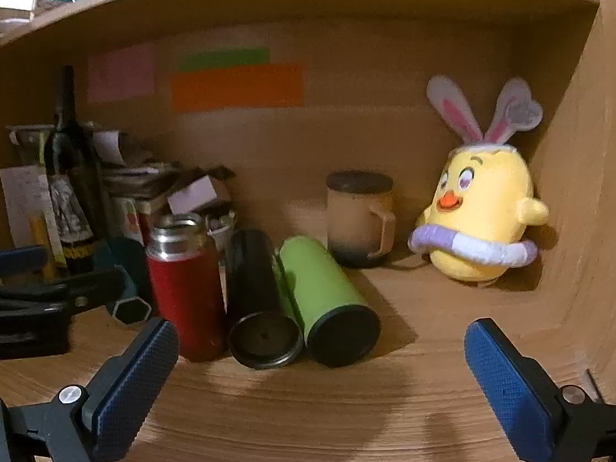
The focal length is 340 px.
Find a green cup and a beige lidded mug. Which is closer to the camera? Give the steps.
Green cup: at (327, 302), depth ≈ 27.6 cm
Beige lidded mug: at (363, 219), depth ≈ 42.4 cm
Depths: 27.6 < 42.4
Answer: green cup
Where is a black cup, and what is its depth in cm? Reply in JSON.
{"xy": [261, 302], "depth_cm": 27.5}
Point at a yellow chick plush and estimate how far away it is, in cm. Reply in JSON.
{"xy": [481, 219], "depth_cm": 35.4}
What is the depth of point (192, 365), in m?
0.280
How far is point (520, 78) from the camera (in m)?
0.384
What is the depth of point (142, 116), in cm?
48.8
